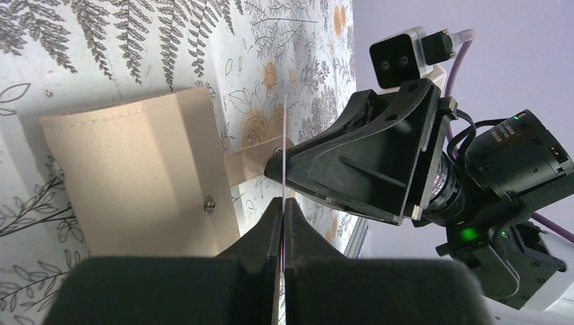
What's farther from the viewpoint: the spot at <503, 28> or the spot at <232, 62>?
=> The spot at <503, 28>.
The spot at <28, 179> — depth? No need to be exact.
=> 9 centimeters.
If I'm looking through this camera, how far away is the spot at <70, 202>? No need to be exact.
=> 9 centimeters.
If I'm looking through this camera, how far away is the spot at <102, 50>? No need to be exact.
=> 10 centimeters.
